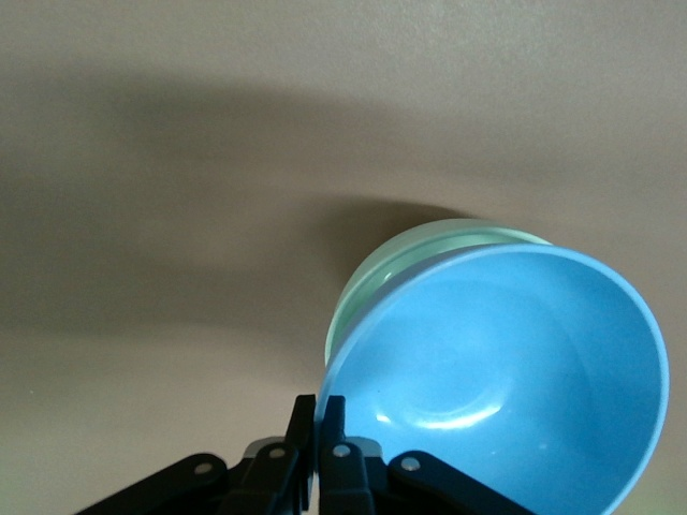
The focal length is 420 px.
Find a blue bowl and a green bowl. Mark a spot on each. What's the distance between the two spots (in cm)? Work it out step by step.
Blue bowl: at (511, 362), depth ≈ 18.9 cm
Green bowl: at (433, 238), depth ≈ 20.1 cm
Offset in the image plane ≈ 6.6 cm
Depth offset = 20.1 - 18.9 = 1.2 cm
Total distance = √(offset in the image plane² + depth offset²) = √(6.6² + 1.2²) = 6.7 cm
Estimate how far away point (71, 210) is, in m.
0.21
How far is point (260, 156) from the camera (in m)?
0.20
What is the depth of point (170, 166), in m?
0.20
